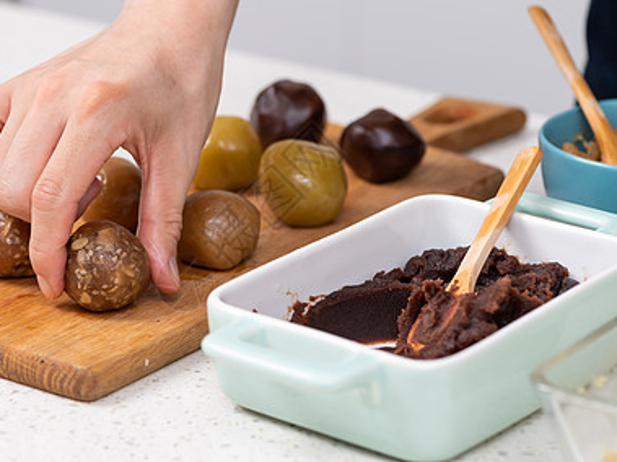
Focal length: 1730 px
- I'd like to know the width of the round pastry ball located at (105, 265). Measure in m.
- 0.038 metres
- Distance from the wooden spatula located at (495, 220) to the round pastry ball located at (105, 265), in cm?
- 18.2 centimetres
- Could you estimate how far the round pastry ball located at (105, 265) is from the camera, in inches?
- 31.8 inches
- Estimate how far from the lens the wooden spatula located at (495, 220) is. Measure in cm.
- 79.7 centimetres
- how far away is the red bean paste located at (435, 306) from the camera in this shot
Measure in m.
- 0.743 metres
